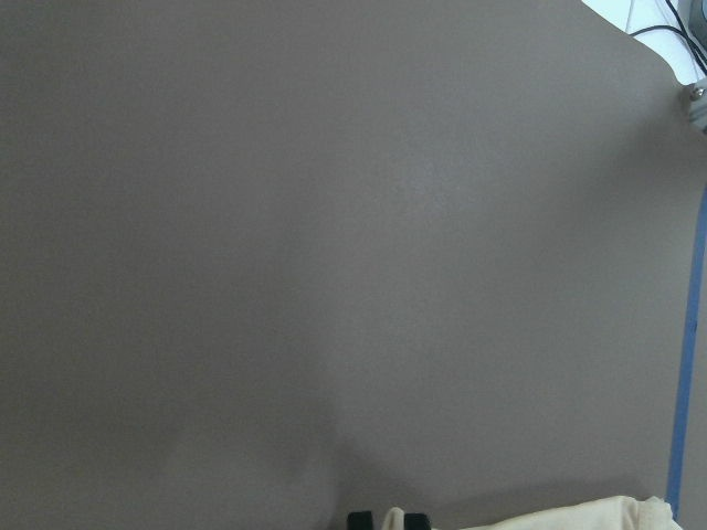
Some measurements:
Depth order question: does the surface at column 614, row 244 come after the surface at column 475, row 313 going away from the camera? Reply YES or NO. YES.
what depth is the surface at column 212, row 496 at Close to 17.1 cm.
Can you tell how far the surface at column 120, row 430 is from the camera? Close to 16.4 cm.
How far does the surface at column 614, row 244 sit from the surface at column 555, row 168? Around 5.5 cm.
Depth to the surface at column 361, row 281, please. Roughly 21.3 cm.
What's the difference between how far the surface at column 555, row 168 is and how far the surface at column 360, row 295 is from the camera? Around 6.6 cm deeper.
